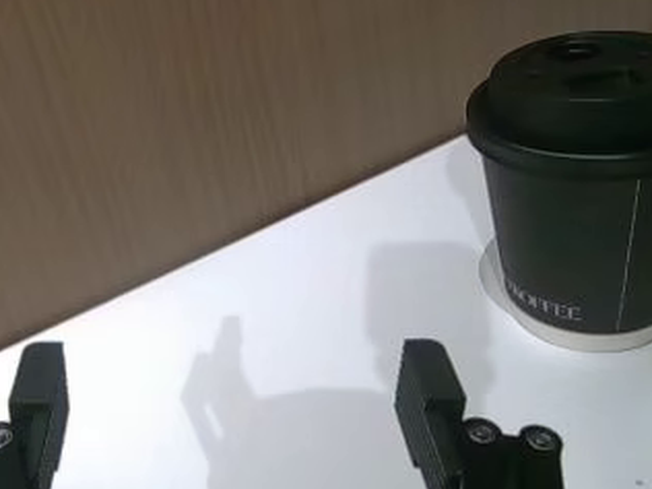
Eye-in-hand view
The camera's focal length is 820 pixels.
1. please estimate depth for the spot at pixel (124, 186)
around 38.6 centimetres
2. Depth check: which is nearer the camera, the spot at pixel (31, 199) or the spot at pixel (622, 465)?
the spot at pixel (622, 465)
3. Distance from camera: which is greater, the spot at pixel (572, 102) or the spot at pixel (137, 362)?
the spot at pixel (137, 362)
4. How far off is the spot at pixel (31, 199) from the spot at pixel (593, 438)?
around 25.0 centimetres
